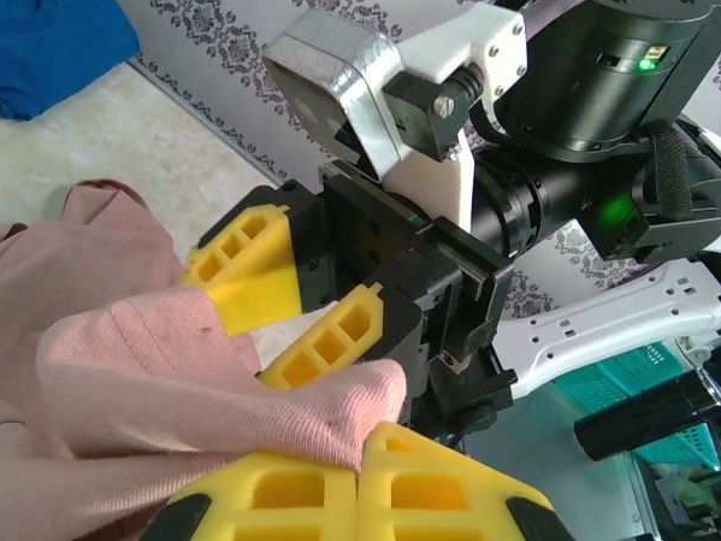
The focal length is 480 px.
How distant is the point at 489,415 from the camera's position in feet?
1.38

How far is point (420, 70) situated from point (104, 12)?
0.58 m

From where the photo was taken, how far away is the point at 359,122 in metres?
0.13

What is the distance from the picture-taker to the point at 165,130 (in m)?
0.56

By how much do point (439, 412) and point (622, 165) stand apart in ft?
0.98

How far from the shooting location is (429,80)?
12.5 cm

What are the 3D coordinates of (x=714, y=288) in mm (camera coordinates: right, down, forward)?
(296, 15, 396)

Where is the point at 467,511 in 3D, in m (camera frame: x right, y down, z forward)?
(0.014, 0.031, 0.061)

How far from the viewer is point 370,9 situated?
58.5cm

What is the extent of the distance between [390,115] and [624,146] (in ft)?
0.40

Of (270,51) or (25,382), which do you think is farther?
(25,382)

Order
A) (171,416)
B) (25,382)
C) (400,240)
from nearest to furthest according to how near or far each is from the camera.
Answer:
(171,416), (400,240), (25,382)

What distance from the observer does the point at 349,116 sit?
0.13 meters

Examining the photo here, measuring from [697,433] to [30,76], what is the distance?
108.9 centimetres

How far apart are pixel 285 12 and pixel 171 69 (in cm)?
19.4

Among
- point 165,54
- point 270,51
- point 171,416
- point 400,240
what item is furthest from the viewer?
point 165,54

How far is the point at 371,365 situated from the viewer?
9.5cm

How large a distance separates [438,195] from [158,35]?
650 mm

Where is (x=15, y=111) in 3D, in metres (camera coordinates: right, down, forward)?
(-0.313, -0.144, 0.421)

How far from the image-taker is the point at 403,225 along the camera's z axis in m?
0.17

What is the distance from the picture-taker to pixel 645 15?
0.490 ft

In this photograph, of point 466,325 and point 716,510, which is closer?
point 466,325

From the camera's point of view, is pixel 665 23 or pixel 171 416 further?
pixel 665 23
